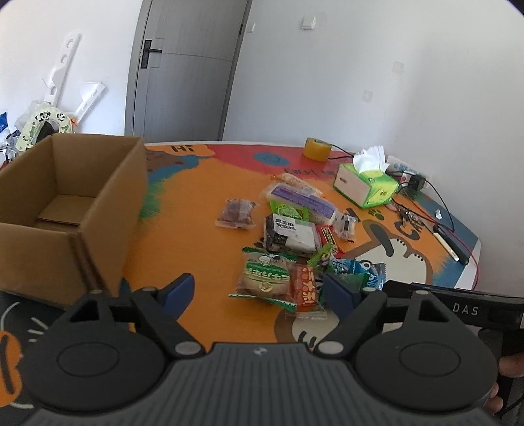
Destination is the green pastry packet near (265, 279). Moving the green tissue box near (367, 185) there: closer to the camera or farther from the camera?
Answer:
closer
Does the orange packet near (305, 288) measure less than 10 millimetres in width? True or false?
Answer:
false
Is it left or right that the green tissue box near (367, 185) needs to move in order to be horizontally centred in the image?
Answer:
left
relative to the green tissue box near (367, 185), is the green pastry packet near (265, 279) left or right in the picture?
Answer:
left
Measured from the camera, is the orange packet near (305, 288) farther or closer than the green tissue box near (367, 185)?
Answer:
closer
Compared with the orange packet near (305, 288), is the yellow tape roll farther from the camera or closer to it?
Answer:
farther
